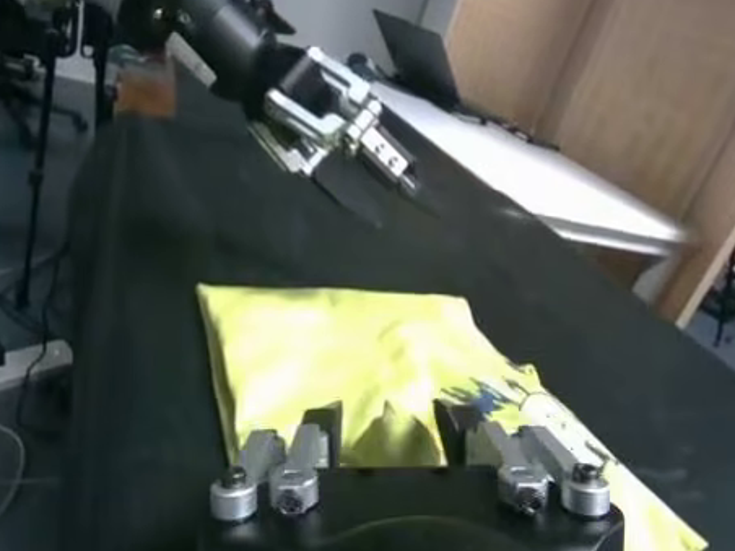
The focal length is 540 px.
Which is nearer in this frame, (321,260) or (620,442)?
(620,442)

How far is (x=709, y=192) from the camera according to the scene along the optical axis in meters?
1.331

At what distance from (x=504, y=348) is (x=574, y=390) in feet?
0.203

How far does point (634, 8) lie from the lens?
1614mm

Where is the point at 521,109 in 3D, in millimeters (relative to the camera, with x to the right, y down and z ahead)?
(651, -702, 2292)

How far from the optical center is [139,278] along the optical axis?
14.41 inches

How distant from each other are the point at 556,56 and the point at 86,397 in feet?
7.648

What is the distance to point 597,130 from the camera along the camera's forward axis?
1.679 m

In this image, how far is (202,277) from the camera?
0.392 meters

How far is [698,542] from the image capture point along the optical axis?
237 millimetres

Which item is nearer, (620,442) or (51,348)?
(620,442)

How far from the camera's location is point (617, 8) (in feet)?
5.474

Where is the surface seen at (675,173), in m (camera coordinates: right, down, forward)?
(0.852, -0.282, 1.485)

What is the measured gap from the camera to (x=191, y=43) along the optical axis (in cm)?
27.5

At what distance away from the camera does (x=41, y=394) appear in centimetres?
119.0

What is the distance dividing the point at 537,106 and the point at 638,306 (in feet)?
6.129

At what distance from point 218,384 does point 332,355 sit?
0.217ft

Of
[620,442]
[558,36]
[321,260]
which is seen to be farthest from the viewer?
[558,36]

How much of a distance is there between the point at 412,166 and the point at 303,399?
0.134 meters

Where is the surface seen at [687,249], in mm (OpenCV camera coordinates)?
(699, -56, 1171)

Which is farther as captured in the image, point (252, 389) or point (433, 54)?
point (433, 54)

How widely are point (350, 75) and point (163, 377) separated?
0.190m

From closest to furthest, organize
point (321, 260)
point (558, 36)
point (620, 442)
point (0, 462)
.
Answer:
1. point (620, 442)
2. point (321, 260)
3. point (0, 462)
4. point (558, 36)
